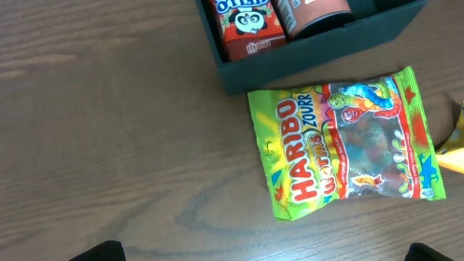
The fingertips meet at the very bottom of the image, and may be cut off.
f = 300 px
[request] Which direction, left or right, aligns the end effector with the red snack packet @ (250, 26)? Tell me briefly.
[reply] The red snack packet @ (250, 26) lies to the gripper's left.
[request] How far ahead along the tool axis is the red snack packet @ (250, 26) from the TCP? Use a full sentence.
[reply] Counting only the direction the gripper points, the red snack packet @ (250, 26) is ahead of the jaw tips by 0.249 metres.
